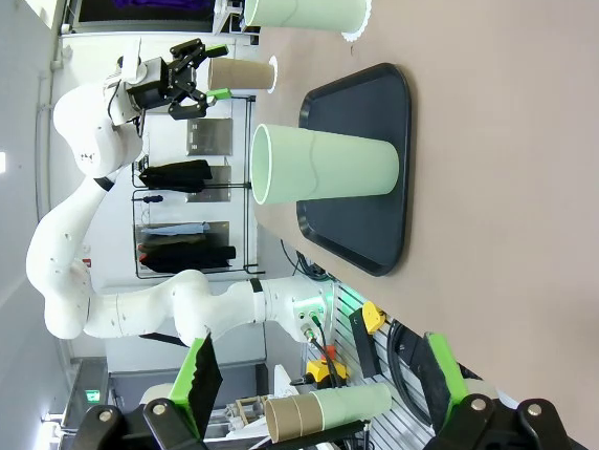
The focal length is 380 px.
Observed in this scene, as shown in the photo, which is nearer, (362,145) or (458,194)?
(458,194)

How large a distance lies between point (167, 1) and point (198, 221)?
2404 mm

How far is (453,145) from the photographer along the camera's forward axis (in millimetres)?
344

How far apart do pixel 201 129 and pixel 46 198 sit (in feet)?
6.165

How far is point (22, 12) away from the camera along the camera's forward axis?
2.362m

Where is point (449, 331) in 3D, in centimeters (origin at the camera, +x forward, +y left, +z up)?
(35.5, -15.3, -10.8)

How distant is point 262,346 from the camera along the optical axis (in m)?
4.869

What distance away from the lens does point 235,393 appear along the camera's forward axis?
479.6 cm

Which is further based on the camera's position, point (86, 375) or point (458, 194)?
point (86, 375)

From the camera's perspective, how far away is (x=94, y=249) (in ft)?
12.421

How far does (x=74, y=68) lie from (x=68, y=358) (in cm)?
333.0

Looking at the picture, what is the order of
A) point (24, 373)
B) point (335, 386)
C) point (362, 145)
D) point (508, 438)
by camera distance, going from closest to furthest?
point (508, 438) → point (362, 145) → point (335, 386) → point (24, 373)

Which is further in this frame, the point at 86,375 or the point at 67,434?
the point at 86,375

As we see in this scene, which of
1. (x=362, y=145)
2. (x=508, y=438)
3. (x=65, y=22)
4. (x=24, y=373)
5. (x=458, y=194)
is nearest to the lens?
(x=508, y=438)

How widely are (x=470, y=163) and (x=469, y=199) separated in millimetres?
34

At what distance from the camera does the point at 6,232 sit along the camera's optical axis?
2.605 meters

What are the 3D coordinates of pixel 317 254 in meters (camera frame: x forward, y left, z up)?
(0.666, -0.032, -0.052)

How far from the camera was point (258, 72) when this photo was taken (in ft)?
2.896

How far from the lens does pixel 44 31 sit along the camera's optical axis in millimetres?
2959

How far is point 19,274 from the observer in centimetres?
281.3

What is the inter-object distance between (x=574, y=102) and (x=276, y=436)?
0.668m

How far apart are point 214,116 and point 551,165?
4.092 meters

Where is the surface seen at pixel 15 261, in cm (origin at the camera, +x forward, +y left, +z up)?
(275.5, 258.2, -30.5)
